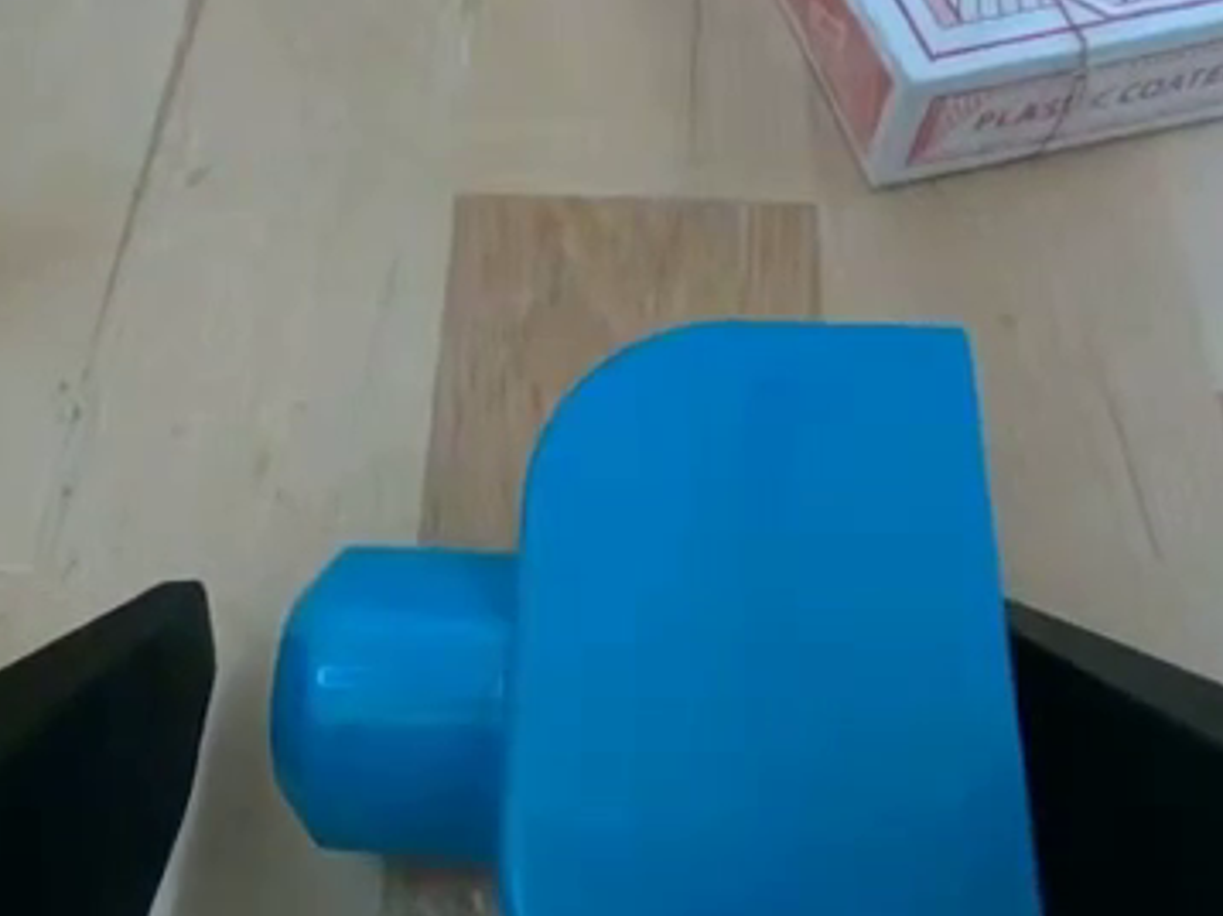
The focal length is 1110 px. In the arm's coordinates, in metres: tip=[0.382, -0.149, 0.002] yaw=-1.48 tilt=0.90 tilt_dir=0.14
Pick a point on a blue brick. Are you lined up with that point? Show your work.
Blue brick: pixel (749, 675)
Where the gripper would land if lowered vertically: (581, 641)
Offset right in the image ≈ 0.011 m
Offset up in the image ≈ -0.013 m
Image right, in the arm's axes = (cos(yaw), sin(yaw)) = (cos(-1.48), sin(-1.48)) = (0.091, -0.996)
Image up, in the arm's axes = (-sin(yaw), cos(yaw)) = (0.996, 0.091)
Move = offset right × image right + offset up × image up = 0.011 × (0.091, -0.996) + (-0.013) × (0.996, 0.091) = (-0.012, -0.012) m
New position = tip + move = (0.382, -0.149) + (-0.012, -0.012) = (0.370, -0.161) m
Length of the move = √((-0.012)² + (-0.012)²) = 0.017 m
Lined up (within 0.02 m)? 0.017 < 0.02, so yes
